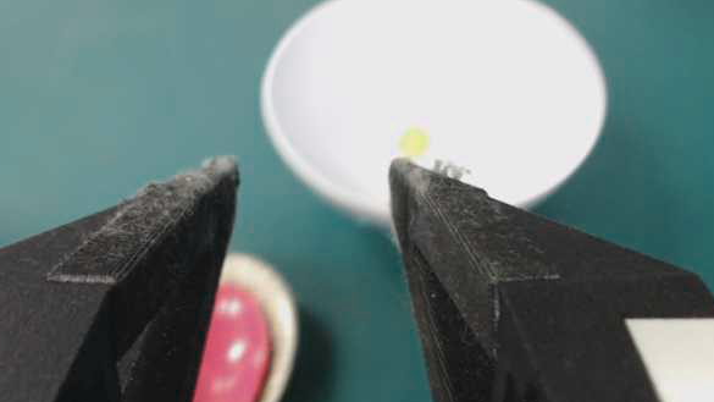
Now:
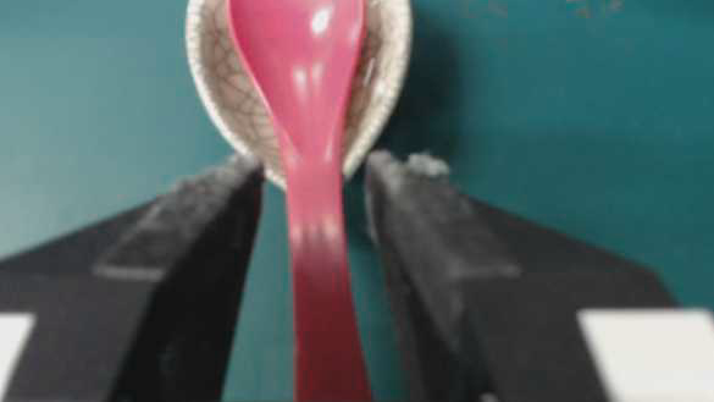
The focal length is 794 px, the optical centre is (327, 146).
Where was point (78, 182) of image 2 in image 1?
out of view
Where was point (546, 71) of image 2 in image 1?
[388, 371]
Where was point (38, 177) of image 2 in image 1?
out of view
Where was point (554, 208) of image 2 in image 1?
out of view
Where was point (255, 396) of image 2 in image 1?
out of view
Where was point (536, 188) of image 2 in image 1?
out of view
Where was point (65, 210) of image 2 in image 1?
out of view
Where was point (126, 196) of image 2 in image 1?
out of view
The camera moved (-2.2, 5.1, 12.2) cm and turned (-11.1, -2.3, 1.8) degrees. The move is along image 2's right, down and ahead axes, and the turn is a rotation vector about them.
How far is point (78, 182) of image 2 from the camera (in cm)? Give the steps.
In image 1: out of view, so can't triangulate
Depth ~ 23.2 cm
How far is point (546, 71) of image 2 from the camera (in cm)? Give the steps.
In image 1: (388, 371)
Lens distortion: small
Without the rotation = (388, 371) rotated by (11.1, 2.3, -1.8) degrees = (422, 210)
Shift in y = 210 - 71 = 139 px
Pixels from centre = 210 - 146 = 64 px
Depth = (focal length * move down - pixels from centre * move ahead) / shift = (794 * 5.1 - 64 * 12.2) / 139 = (4049.4 - 780.8) / 139 = 3268.6 / 139 = 23.5 cm
